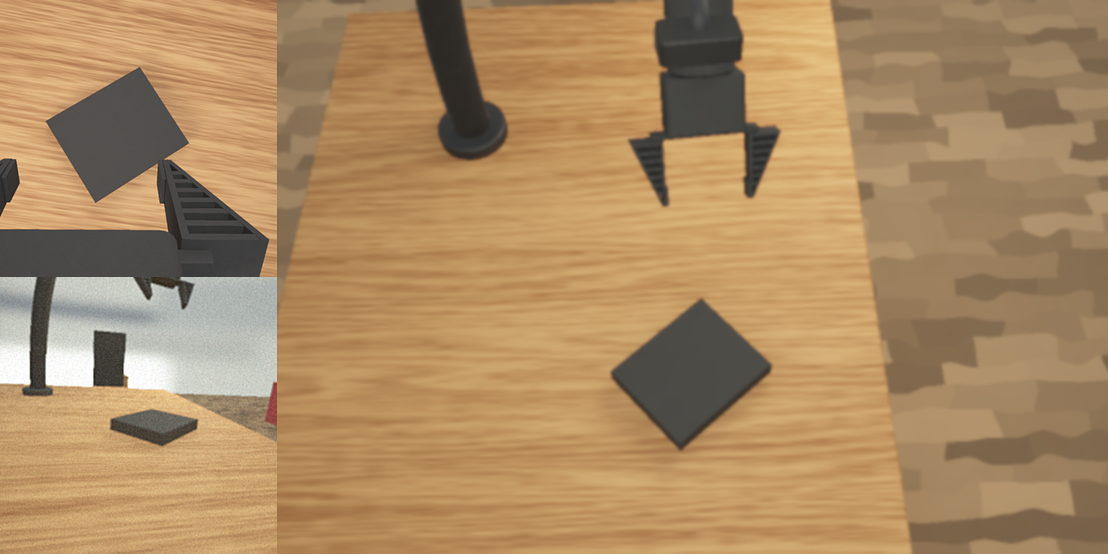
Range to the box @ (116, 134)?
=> Around 40.4cm.
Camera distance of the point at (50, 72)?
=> Around 42.8cm.
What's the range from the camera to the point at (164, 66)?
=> Around 45.0cm.
